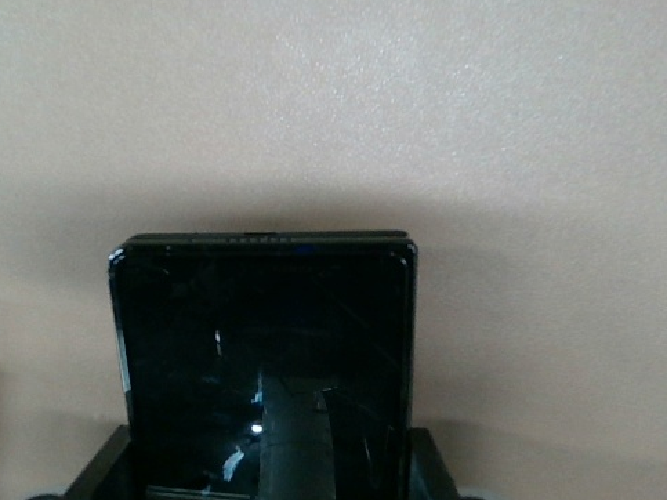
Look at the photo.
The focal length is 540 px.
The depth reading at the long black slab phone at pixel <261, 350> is 12.8cm.
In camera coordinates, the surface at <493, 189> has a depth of 15.0cm.
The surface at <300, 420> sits 13.0cm from the camera.
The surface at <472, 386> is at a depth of 16.0cm.
